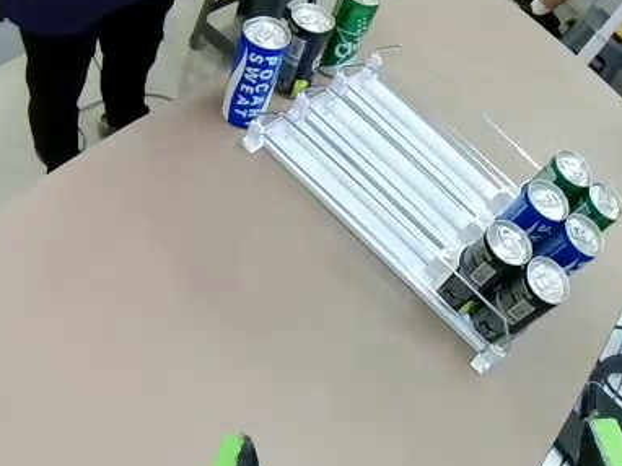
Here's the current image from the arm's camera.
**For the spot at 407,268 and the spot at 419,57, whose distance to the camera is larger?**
the spot at 419,57

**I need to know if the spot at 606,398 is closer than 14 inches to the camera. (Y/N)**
N

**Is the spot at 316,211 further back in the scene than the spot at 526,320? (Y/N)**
Y

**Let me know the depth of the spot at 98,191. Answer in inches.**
23.6 inches

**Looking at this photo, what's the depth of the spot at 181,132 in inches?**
26.3 inches

